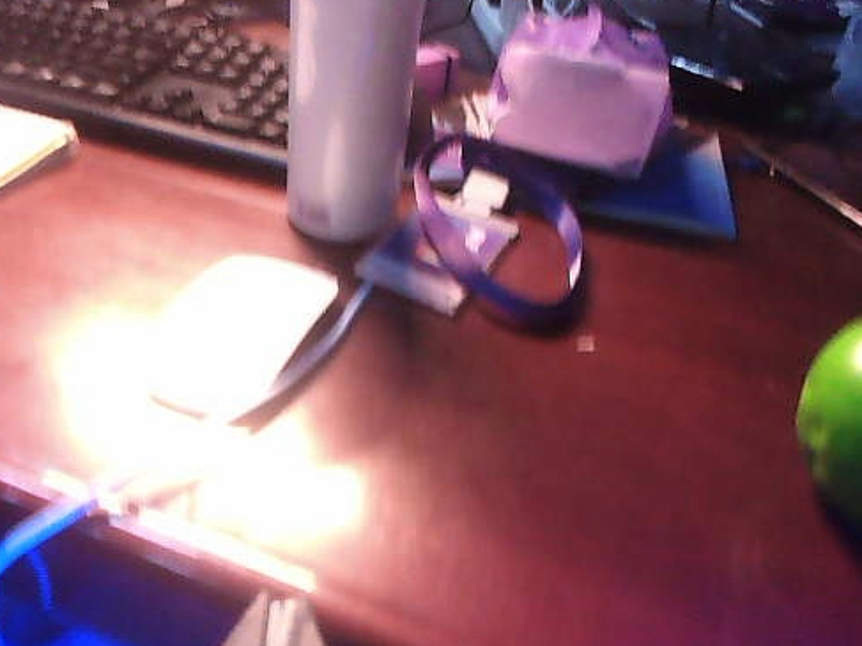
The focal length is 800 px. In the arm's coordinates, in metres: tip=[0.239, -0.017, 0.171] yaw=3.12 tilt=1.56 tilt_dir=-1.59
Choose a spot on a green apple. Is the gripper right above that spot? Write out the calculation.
Green apple: pixel (854, 407)
Spot straight below the gripper: below the image
Gap right in the image ≈ 0.179 m
Gap up in the image ≈ 0.156 m
Image right, in the arm's axes = (cos(yaw), sin(yaw)) = (cos(3.12), sin(3.12)) = (-1.000, 0.022)
Image up, in the arm's axes = (-sin(yaw), cos(yaw)) = (-0.022, -1.000)
Move = gap right × image right + gap up × image up = 0.179 × (-1.000, 0.022) + 0.156 × (-0.022, -1.000) = (-0.182, -0.152) m
Target = tip + move = (0.239, -0.017) + (-0.182, -0.152) = (0.057, -0.169) m
Length of the move = √((-0.182)² + (-0.152)²) = 0.237 m
Lined up (within 0.02 m)? 0.237 ≥ 0.02, so no
